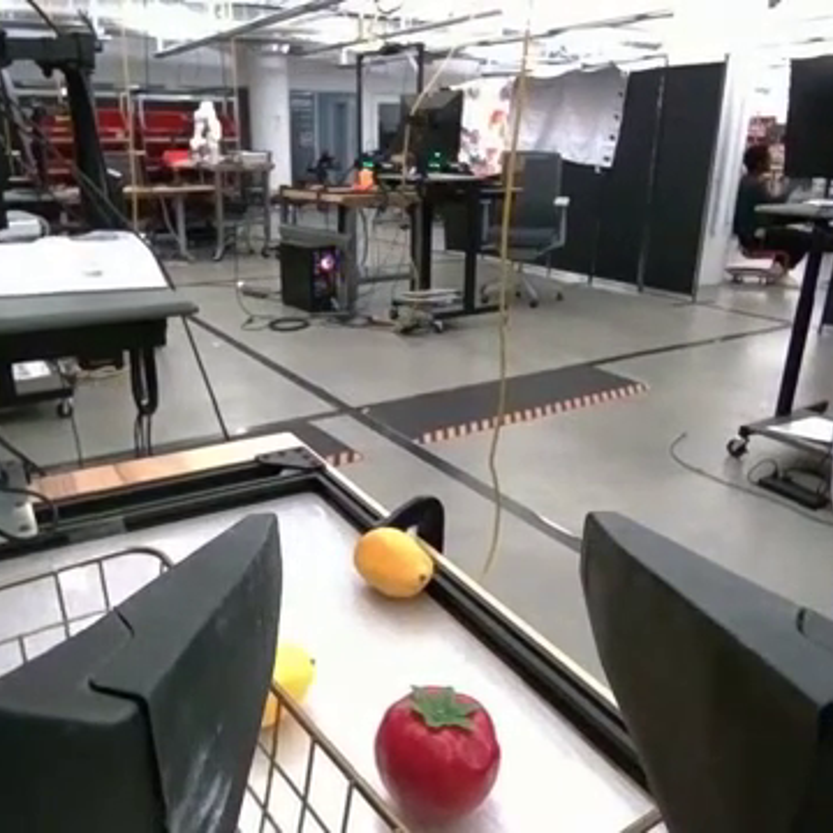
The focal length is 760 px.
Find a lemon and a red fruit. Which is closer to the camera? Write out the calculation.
Lemon: at (392, 558), depth ≈ 61.9 cm
Red fruit: at (438, 753), depth ≈ 40.0 cm
Depths: 40.0 < 61.9
Answer: red fruit
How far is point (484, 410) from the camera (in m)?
3.577
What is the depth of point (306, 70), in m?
5.511
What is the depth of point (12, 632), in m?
0.593
